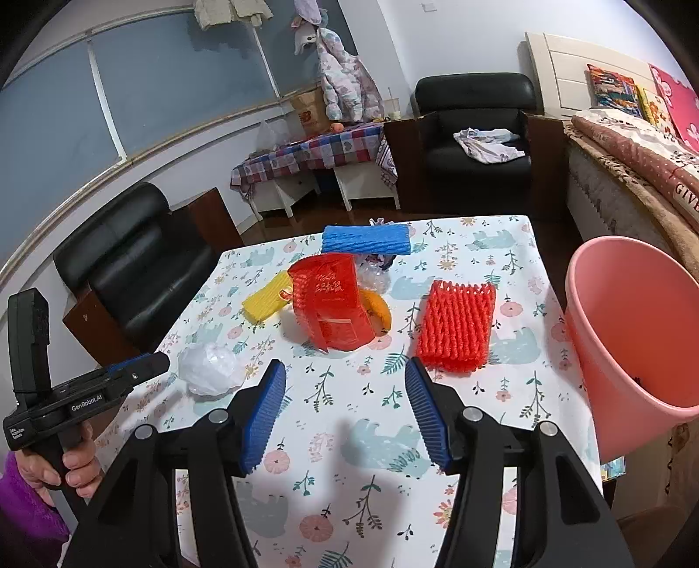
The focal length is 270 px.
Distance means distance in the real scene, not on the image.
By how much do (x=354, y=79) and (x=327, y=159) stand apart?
0.65 m

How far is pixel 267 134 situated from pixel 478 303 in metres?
2.00

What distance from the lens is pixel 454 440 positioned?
0.07 meters

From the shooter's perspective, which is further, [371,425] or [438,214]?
[438,214]

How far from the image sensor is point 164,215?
3.694ft

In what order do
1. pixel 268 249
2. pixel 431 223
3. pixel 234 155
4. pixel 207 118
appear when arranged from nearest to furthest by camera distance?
pixel 431 223
pixel 268 249
pixel 207 118
pixel 234 155

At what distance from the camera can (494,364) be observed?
18.6cm

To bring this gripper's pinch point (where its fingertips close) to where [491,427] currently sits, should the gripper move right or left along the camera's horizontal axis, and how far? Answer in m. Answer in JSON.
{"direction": "right", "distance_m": 0.044}

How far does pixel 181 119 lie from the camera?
1335mm

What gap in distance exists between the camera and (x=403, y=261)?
32.2 centimetres

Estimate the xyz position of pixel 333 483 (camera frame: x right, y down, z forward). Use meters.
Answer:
(-0.009, 0.128, 0.153)

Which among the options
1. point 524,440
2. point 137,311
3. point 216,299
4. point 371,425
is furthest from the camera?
point 137,311

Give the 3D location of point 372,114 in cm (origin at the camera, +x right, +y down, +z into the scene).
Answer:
(18.0, -127.8, 157.5)

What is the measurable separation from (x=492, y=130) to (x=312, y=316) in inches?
63.74

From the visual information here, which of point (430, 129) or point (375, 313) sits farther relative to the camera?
point (430, 129)

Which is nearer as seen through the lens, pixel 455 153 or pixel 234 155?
pixel 455 153

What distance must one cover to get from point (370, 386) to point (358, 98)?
1.80 m

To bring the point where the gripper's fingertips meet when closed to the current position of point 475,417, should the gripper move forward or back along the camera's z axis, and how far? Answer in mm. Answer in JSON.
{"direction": "back", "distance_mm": 54}

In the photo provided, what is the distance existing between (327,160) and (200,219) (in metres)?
0.85

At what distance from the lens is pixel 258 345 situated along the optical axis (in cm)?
28.5

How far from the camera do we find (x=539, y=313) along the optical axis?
0.20 m

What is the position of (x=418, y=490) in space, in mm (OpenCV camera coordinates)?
(45, 123, 135)

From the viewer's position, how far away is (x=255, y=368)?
26.0 centimetres

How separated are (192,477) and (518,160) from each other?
1.37 m

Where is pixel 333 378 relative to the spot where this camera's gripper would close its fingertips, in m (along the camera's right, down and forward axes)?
(-0.013, 0.034, 0.096)

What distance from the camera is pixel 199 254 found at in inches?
41.59

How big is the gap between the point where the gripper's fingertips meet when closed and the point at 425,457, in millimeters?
90
